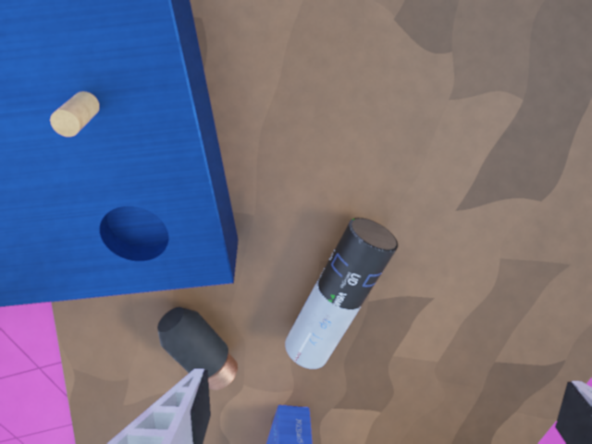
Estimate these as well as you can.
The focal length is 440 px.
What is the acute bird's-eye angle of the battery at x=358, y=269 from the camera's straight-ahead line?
26 deg

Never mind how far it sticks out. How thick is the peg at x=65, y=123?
7 mm

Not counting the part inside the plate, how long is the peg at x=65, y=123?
15 mm

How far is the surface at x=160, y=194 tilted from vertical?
90 deg

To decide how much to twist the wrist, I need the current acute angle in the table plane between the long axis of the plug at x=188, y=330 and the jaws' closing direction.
63 deg

